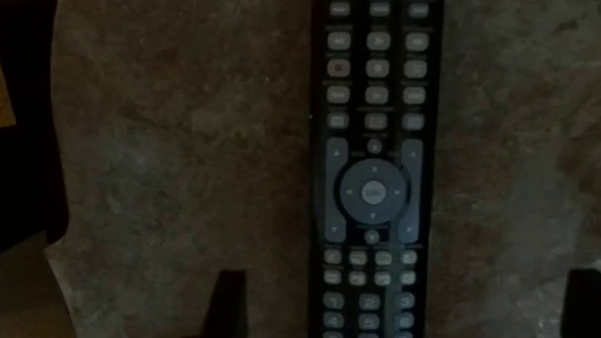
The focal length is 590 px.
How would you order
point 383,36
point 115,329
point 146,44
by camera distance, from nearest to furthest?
point 383,36 < point 146,44 < point 115,329

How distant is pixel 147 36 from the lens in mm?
248

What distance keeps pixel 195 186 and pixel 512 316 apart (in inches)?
6.08

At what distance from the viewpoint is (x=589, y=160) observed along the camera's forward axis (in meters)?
0.255

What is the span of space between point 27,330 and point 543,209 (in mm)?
846

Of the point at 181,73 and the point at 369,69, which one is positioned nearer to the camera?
the point at 369,69

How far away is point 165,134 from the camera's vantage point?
0.254 meters

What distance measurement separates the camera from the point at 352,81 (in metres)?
0.223

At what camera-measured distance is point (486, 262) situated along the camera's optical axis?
26.2 cm

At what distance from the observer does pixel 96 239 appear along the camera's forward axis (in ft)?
0.859

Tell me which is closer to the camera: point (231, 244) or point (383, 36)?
point (383, 36)

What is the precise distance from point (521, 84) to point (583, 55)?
0.088 feet

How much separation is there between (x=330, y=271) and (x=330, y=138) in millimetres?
53

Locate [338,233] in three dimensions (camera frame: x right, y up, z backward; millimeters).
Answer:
(15, -25, -230)

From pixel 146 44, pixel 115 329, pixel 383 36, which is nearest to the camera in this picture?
pixel 383 36

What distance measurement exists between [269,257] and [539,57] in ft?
0.466

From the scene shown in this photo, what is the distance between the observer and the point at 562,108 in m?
0.251

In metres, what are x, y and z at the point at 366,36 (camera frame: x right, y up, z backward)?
(0.024, 0.048, -0.221)

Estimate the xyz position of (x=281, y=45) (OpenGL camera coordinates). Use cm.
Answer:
(-0.8, 5.1, -24.8)

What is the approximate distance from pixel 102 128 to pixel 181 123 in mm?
34

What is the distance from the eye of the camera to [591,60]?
0.248 metres

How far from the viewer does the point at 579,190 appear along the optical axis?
0.257 meters

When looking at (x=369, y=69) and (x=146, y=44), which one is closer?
(x=369, y=69)
